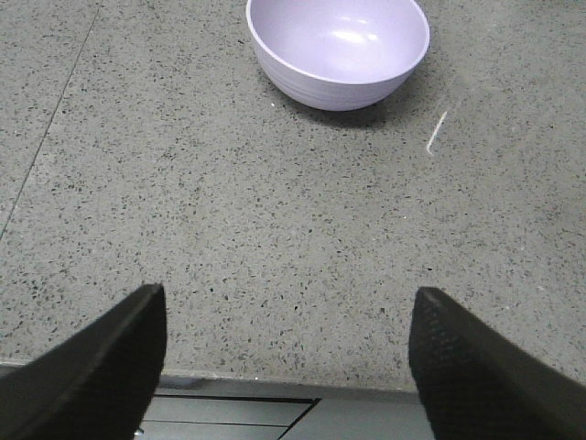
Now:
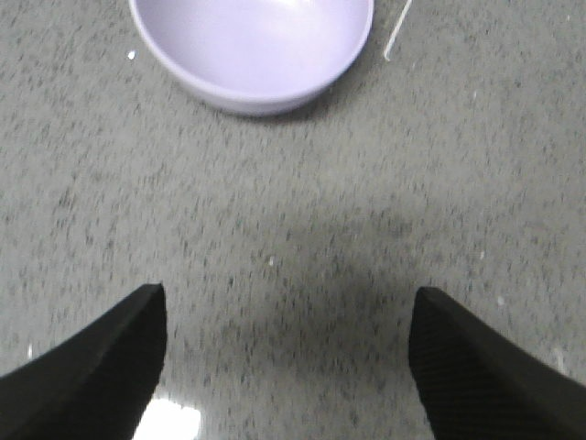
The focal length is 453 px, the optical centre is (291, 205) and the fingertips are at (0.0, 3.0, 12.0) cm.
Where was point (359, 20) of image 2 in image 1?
[416, 47]
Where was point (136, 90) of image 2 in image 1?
[233, 91]
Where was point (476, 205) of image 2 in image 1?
[516, 210]
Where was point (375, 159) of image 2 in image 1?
[425, 163]
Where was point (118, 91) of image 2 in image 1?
[220, 90]
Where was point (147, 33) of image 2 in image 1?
[251, 24]
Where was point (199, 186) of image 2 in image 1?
[273, 161]
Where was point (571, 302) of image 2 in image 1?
out of view
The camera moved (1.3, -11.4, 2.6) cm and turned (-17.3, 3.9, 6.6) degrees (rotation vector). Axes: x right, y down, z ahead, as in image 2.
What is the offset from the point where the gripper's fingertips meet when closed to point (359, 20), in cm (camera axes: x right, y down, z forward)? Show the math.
Match in image 1: (416, 47)
Lens distortion: small
Corrected for the turn = (416, 47) rotated by (17.3, -3.9, -6.6) degrees = (372, -141)
Shift in y = -141 - 20 = -161 px
Pixels from centre = -141 - 205 = -346 px
Depth = (focal length · move down - pixels from centre · move ahead) / shift = (453 · (-11.4) - (-346) · 2.6) / (-161) = (-5164.2 - (-899.6)) / (-161) = -4264.6 / (-161) = 26.5 cm
Right of the camera = (x - centre x) · depth / focal length = (359 - 291) · 26.5 / 453 = 4.0 cm
Down from the camera = (y - centre y) · depth / focal length = (20 - 205) · 26.5 / 453 = -10.8 cm
Offset = (right, down, depth) - fingertips = (4.0, -10.8, 26.5) - (0.0, 3.0, 12.0) = (4.0, -13.8, 14.5) cm
Would the fingertips close on that exact spot? no
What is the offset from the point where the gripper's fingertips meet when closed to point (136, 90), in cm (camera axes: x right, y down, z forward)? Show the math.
Match in image 1: (233, 91)
Lens distortion: small
Corrected for the turn = (233, 91) rotated by (17.3, -3.9, -6.6) degrees = (168, -63)
Shift in y = -63 - 90 = -153 px
Pixels from centre = -63 - 205 = -268 px
Depth = (focal length · move down - pixels from centre · move ahead) / shift = (453 · (-11.4) - (-268) · 2.6) / (-153) = (-5164.2 - (-696.8)) / (-153) = -4467.4 / (-153) = 29.2 cm
Right of the camera = (x - centre x) · depth / focal length = (136 - 291) · 29.2 / 453 = -10.0 cm
Down from the camera = (y - centre y) · depth / focal length = (90 - 205) · 29.2 / 453 = -7.4 cm
Offset = (right, down, depth) - fingertips = (-10.0, -7.4, 29.2) - (0.0, 3.0, 12.0) = (-10.0, -10.4, 17.2) cm
Would the fingertips close on that exact spot? no
